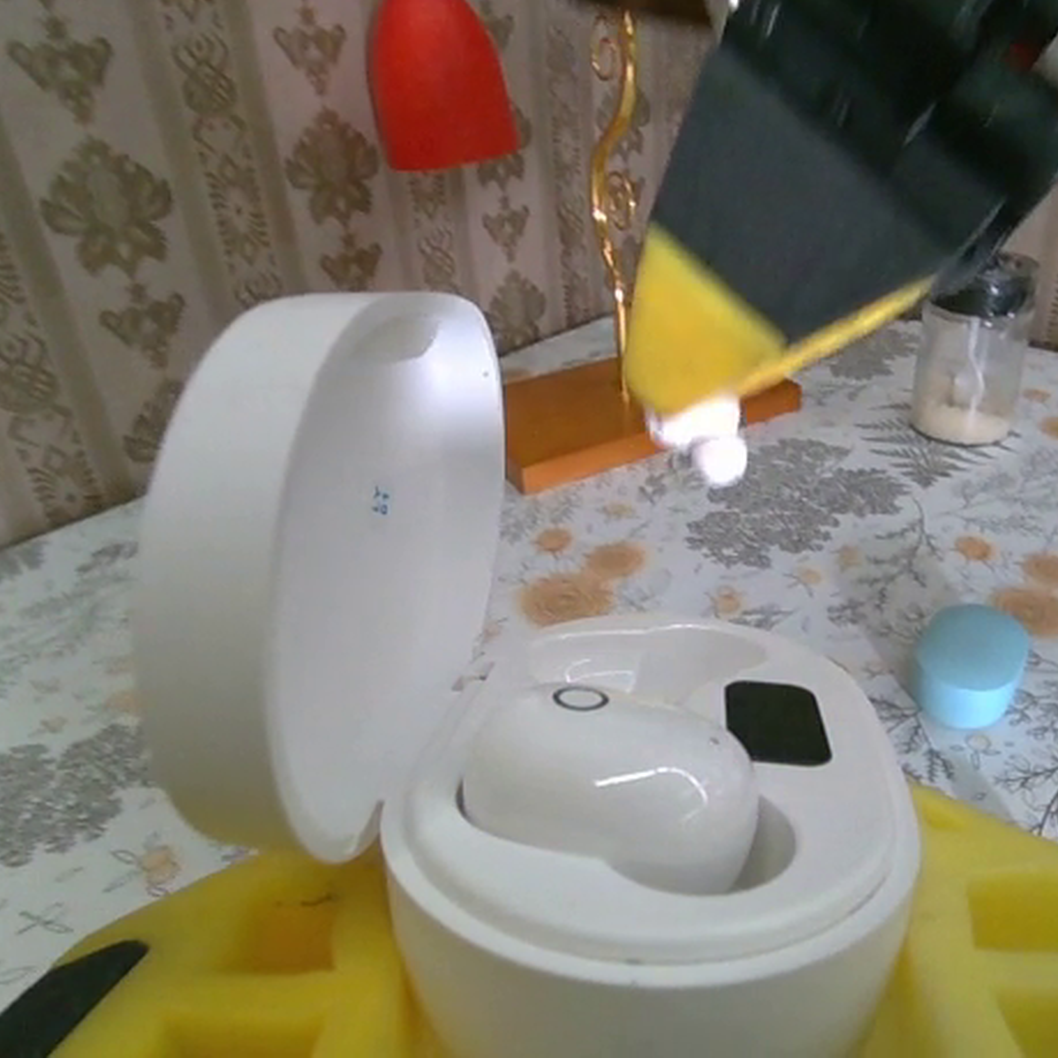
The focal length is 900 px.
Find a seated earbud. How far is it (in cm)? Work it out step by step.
Pixel: (632, 782)
Opposite edges: (474, 734), (755, 826)
Span in the image = √((755 − 474)² + (826 − 734)²) = 296 px
True span ≈ 2.0 cm
Distance from the camera = focal length × true span ÷ span in the image = 900 × 2.0 ÷ 296 = 6.1 cm
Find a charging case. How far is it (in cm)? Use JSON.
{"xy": [326, 492], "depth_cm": 7.0}
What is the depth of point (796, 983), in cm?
5.1
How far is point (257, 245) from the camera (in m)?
0.558
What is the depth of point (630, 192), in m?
0.786
